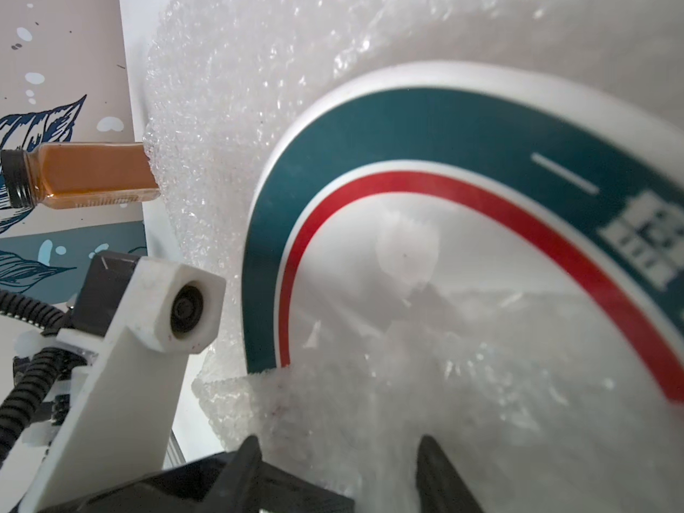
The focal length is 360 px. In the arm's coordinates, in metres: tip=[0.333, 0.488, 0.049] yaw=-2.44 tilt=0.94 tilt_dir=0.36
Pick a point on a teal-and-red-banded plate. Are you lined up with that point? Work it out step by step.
Teal-and-red-banded plate: at (439, 129)
Going straight down, the gripper lands at: (400, 420)
Offset right in the picture ≈ 0.014 m
Offset up in the picture ≈ 0.076 m
Picture right, in the arm's axes = (cos(yaw), sin(yaw)) = (cos(-2.44), sin(-2.44)) = (-0.764, -0.645)
Picture up, in the arm's axes = (-sin(yaw), cos(yaw)) = (0.645, -0.764)
Move = offset right * picture right + offset up * picture up = 0.014 * (-0.764, -0.645) + 0.076 * (0.645, -0.764) = (0.038, -0.067) m
New position = tip + move = (0.333, 0.488) + (0.038, -0.067) = (0.371, 0.421) m
Length of the move = sqrt(0.038^2 + (-0.067)^2) = 0.077 m
Lined up (within 0.02 m)? 0.077 >= 0.02, so no
